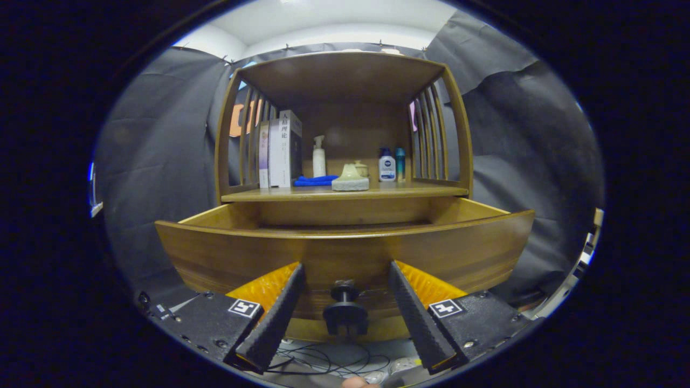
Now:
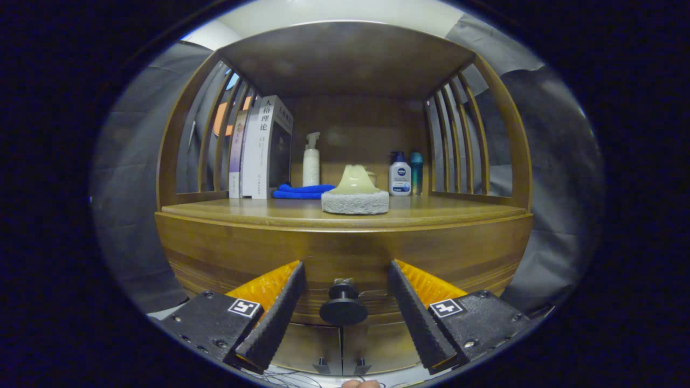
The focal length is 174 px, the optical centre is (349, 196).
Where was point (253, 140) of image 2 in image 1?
[276, 145]
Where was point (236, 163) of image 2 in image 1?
[264, 162]
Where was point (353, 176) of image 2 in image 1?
[349, 171]
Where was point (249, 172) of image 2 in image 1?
[276, 169]
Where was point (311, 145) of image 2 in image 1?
[318, 146]
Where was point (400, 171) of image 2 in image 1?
[386, 163]
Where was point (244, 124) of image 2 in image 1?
[267, 132]
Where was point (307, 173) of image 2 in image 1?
[316, 167]
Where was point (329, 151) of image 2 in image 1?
[331, 150]
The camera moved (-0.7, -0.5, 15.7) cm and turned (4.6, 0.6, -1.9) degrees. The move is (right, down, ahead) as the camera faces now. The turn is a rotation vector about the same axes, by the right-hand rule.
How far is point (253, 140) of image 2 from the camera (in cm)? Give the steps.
In image 1: (276, 145)
Lens distortion: too large to triangulate
Estimated depth ≈ 30.9 cm
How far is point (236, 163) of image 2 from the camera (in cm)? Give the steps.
In image 1: (264, 162)
Lens distortion: too large to triangulate
Estimated depth ≈ 31.4 cm
